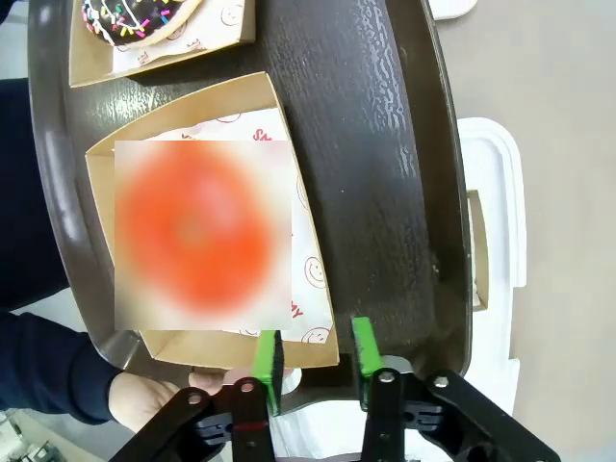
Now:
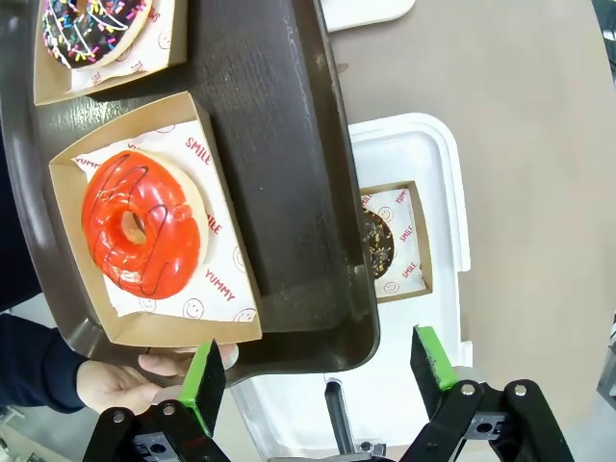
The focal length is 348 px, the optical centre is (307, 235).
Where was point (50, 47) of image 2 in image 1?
[90, 21]
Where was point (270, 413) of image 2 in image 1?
[304, 425]
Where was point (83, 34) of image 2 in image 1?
[131, 5]
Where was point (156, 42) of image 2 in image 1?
[218, 19]
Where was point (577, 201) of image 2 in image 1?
out of view
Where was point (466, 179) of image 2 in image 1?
[526, 190]
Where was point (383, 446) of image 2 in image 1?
[417, 460]
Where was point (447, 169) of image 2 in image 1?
[509, 179]
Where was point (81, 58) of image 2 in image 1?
[127, 32]
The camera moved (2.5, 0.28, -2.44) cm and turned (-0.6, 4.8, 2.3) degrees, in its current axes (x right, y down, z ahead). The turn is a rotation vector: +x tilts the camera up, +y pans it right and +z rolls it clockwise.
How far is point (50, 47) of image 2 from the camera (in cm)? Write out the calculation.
Same point in image 1: (90, 21)
Lens distortion: too large to triangulate
Estimated depth ≈ 16.1 cm
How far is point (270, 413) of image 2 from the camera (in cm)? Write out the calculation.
Same point in image 1: (304, 425)
Lens distortion: too large to triangulate
Estimated depth ≈ 49.6 cm
